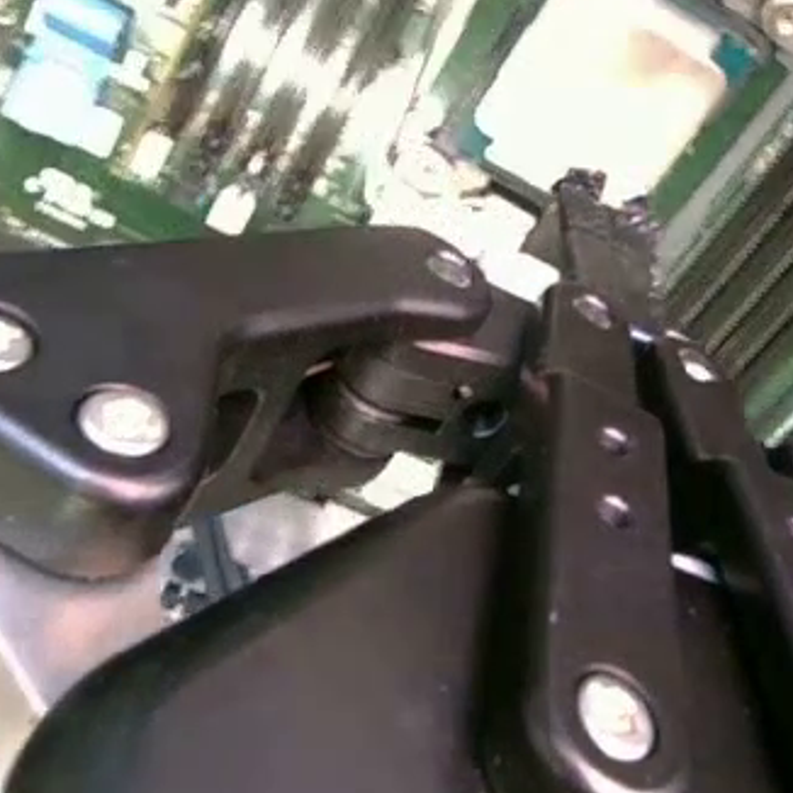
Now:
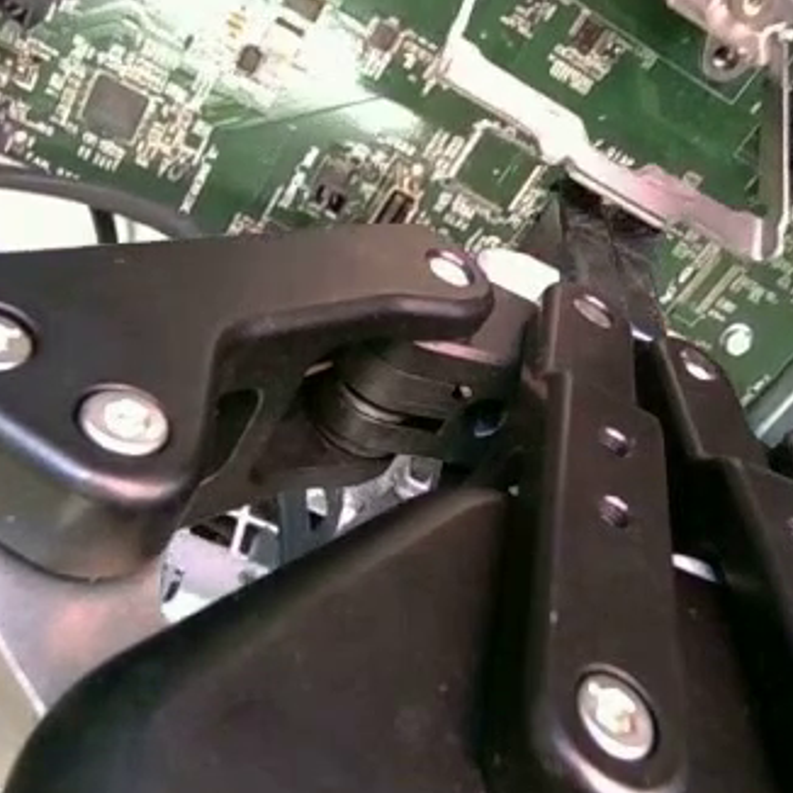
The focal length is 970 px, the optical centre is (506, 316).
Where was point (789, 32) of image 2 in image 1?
hidden
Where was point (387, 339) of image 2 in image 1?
on the gripper
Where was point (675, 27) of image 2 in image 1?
hidden
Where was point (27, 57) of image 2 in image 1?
hidden
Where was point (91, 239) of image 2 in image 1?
hidden
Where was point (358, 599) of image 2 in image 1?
on the gripper
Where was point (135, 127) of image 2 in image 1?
hidden
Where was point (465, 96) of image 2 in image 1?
hidden
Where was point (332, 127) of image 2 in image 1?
hidden
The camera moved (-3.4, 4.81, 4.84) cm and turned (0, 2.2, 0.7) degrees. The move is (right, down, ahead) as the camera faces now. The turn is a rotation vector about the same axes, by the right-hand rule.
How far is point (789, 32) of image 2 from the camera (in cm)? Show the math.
Same point in image 1: hidden, so can't triangulate
Estimated depth ≈ 18.9 cm
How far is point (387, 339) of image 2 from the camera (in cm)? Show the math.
Same point in image 1: it moves with the camera, so can't triangulate
Estimated depth ≈ 10.6 cm
